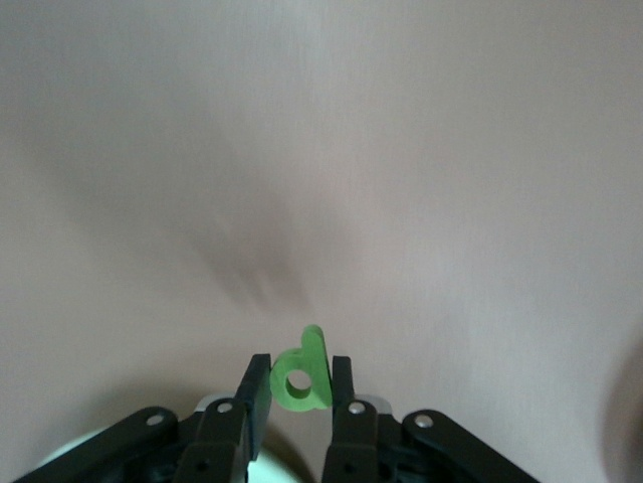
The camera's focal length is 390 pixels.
[request] distance from camera to the point at column 410, row 78 in cm? Round it. Reply in plain English.
[reply] Its depth is about 20 cm.
[request] distance from camera to the point at column 570, row 322 in cm? Round it. Reply in plain English.
[reply] Its depth is about 21 cm.
[request] distance from camera to the point at column 19, row 465 in cm? Round it. Reply in plain English.
[reply] Its depth is about 24 cm.
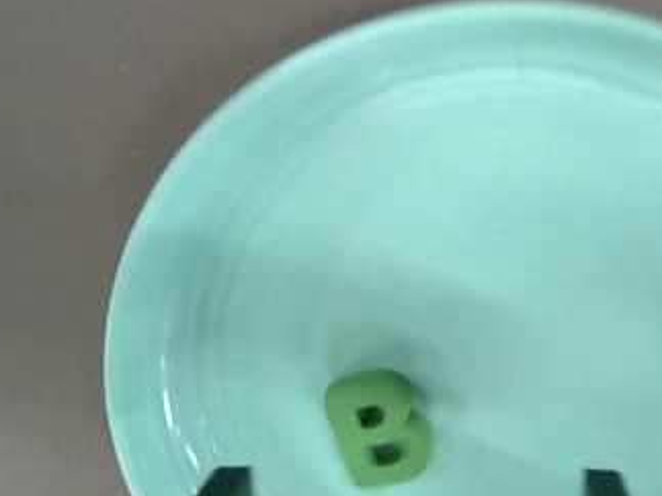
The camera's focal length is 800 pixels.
[request] distance from camera to the point at column 169, row 359 in cm? Round it. Reply in plain English.
[reply] Its depth is about 21 cm.
[request] distance from camera to the point at column 515, row 29 in cm? Round it. Reply in plain English.
[reply] Its depth is about 16 cm.
[request] distance from camera to the point at column 56, row 21 in cm? Round it. Reply in plain English.
[reply] Its depth is about 21 cm.
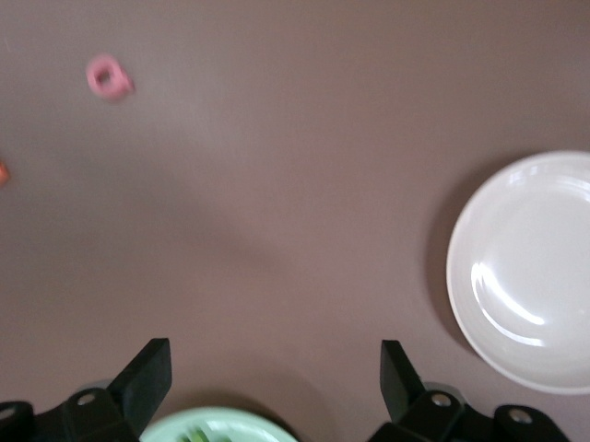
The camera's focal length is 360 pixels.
[request] distance from camera to the point at column 147, row 325 in cm? Round it. Reply in plain English.
[reply] Its depth is about 32 cm.
[request] distance from camera to the point at column 377, row 173 in cm? Round it. Reply in plain English.
[reply] Its depth is about 32 cm.
[request] distance from camera to the point at column 317, row 313 in cm? Round it. Reply in plain English.
[reply] Its depth is about 32 cm.
